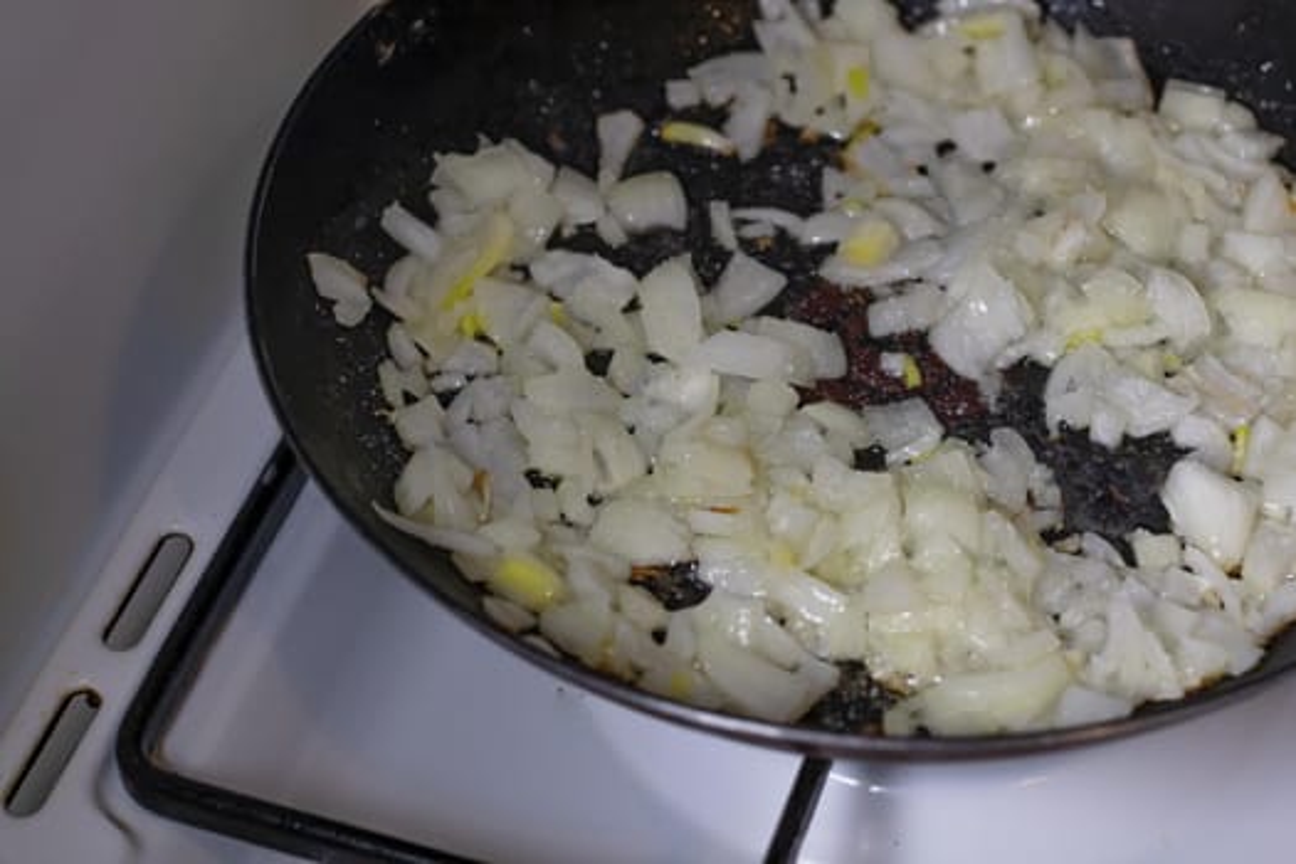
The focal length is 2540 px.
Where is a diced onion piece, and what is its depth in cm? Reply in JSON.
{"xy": [978, 322], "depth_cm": 53.8}
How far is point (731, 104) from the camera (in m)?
0.584
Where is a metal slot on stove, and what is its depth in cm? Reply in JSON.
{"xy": [149, 591], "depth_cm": 51.0}
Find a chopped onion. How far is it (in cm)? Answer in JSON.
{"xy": [615, 144], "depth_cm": 57.5}
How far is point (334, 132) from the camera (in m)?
0.537
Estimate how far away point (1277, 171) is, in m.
0.571
